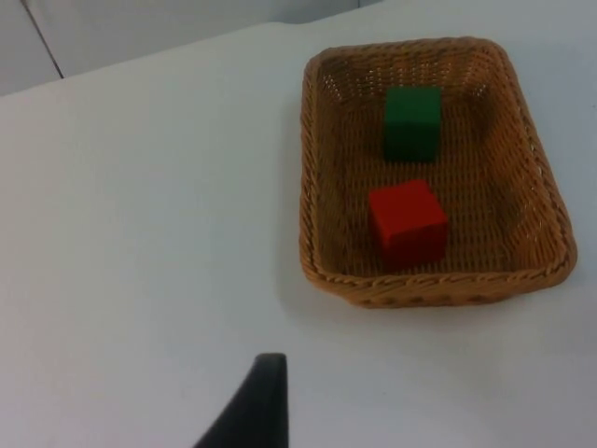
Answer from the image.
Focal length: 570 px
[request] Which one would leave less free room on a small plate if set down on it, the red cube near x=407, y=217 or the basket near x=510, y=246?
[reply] The basket
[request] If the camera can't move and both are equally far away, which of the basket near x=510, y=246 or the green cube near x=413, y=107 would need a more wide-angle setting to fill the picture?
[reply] The basket
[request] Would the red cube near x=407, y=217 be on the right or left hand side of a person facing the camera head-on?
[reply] Left
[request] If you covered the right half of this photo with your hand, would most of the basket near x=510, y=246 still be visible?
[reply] No
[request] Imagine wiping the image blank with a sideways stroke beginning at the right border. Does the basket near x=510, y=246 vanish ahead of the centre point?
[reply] Yes
